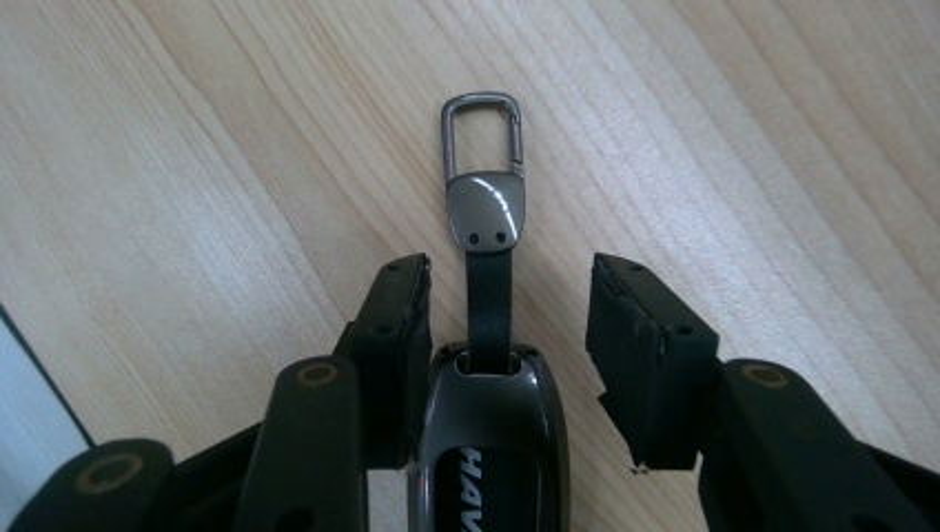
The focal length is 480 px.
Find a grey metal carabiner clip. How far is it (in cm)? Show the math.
Pixel: (484, 193)
Endpoints: (446, 175), (522, 170)
Size in the image = √((522 - 446)² + (175 - 170)²) = 76 px
Real size ≈ 2.0 cm
Distance = focal length · real size / size in the image = 480 · 2.0 / 76 = 12.6 cm
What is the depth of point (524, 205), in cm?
12.5
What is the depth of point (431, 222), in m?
0.135
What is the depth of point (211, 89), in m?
0.138
